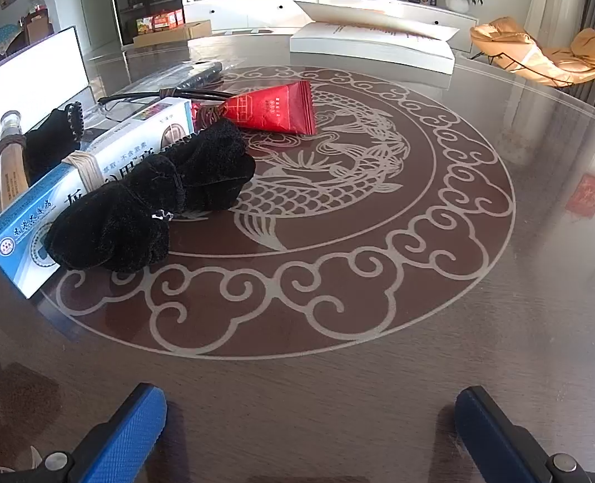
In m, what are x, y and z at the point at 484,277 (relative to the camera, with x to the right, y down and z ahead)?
(0.095, 0.016, 0.155)

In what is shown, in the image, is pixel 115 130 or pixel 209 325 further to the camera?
pixel 115 130

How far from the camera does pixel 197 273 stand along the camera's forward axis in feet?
0.528

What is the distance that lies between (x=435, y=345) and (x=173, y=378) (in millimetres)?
110

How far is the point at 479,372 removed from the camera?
120mm

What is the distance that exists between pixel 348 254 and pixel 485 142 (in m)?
0.187

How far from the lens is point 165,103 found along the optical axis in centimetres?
20.3

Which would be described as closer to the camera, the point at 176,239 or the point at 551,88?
the point at 176,239

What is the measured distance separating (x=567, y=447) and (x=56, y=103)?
590mm

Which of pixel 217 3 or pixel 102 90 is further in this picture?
pixel 217 3

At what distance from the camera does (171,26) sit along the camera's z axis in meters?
2.556

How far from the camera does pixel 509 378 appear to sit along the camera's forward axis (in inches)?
4.59

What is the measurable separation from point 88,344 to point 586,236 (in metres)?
0.311

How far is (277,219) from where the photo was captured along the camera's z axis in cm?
18.6

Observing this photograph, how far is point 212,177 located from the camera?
0.167m

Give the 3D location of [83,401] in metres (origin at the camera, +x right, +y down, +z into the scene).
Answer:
(-0.094, 0.065, 0.114)

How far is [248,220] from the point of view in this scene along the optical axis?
0.185 meters

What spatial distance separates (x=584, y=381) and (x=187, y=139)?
9.19 inches

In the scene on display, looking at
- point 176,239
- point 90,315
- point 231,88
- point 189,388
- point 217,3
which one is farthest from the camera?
point 217,3

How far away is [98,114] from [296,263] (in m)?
0.278

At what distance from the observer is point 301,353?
131 mm

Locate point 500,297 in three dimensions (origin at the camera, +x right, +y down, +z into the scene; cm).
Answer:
(10.0, 2.5, 14.6)

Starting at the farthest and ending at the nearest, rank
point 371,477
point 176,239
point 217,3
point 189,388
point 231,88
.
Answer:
point 217,3
point 231,88
point 176,239
point 189,388
point 371,477
